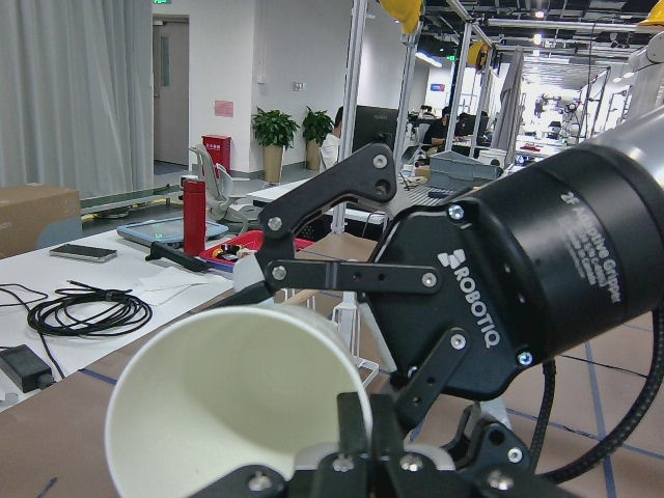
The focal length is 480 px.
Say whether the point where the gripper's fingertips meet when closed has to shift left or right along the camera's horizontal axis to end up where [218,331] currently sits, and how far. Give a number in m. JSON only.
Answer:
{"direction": "left", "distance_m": 0.058}

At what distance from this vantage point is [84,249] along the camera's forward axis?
1.353m

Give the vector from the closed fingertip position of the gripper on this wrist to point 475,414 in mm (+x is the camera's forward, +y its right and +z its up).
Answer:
(34, 45, -9)

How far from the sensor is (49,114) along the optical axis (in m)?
3.605

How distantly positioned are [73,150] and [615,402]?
4.107 m

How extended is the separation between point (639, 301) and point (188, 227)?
4.388ft

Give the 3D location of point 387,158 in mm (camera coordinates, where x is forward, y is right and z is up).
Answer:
(191, 21, 37)

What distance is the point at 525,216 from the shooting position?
172 millimetres

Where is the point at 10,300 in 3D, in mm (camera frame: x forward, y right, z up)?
(1043, -704, -108)

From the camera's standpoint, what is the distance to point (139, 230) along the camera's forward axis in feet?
4.893

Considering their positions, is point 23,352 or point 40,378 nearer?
point 40,378

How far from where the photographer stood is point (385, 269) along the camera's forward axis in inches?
7.11

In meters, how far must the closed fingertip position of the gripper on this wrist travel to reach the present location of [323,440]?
0.048

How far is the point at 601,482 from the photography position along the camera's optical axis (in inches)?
23.28

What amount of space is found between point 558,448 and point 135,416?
641 millimetres

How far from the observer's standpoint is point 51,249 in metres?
1.348

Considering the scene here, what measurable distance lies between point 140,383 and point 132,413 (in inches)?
0.41

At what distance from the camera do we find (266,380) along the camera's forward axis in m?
0.209

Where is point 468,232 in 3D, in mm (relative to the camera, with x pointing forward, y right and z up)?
(187, 52, 7)

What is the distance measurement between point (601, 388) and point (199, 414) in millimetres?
802

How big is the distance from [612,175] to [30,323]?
1.046 metres

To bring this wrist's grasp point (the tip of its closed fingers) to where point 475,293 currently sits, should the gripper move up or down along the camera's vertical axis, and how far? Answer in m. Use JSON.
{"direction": "up", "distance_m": 0.041}

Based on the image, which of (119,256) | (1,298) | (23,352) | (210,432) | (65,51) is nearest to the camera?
(210,432)

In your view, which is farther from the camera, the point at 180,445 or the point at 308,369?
the point at 308,369

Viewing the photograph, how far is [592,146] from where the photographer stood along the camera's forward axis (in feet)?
0.622

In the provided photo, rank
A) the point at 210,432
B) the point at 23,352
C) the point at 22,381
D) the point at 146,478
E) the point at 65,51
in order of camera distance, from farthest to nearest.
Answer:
the point at 65,51 > the point at 23,352 > the point at 22,381 > the point at 210,432 > the point at 146,478

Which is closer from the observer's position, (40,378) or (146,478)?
(146,478)
